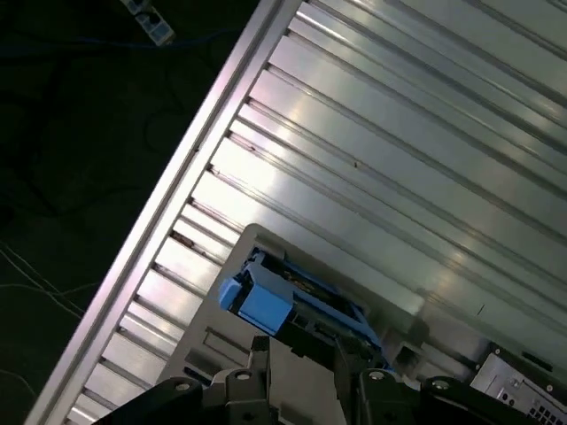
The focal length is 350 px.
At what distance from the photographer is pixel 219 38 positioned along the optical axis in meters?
1.160

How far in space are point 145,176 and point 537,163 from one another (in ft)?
3.647

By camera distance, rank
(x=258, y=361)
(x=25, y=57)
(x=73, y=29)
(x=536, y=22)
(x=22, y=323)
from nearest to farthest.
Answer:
(x=258, y=361), (x=536, y=22), (x=25, y=57), (x=73, y=29), (x=22, y=323)

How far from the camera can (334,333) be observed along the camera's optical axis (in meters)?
0.220

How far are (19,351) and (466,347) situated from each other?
4.878 feet

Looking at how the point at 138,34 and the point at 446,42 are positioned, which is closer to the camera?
the point at 446,42

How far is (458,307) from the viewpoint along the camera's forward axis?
0.363 metres

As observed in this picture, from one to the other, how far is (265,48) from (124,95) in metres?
1.001

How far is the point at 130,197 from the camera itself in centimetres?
120.0

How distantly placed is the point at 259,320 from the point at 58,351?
4.507 feet

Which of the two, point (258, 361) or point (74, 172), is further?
point (74, 172)

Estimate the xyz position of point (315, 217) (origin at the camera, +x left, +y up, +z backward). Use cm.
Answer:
(-3.5, 0.0, -36.4)

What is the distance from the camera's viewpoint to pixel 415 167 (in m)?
0.358

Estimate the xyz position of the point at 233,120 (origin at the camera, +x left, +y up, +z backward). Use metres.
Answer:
(0.050, 0.100, -0.363)

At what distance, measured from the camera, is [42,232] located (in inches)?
48.01

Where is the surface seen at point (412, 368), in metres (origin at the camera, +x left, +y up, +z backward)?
(-0.122, -0.141, -0.326)

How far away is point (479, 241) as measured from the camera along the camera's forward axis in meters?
0.360

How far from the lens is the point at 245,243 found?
14.09 inches

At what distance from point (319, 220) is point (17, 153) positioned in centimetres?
129.2

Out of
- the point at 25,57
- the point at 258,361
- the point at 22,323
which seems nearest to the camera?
the point at 258,361

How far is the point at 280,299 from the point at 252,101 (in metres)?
0.235

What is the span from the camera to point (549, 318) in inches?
14.20
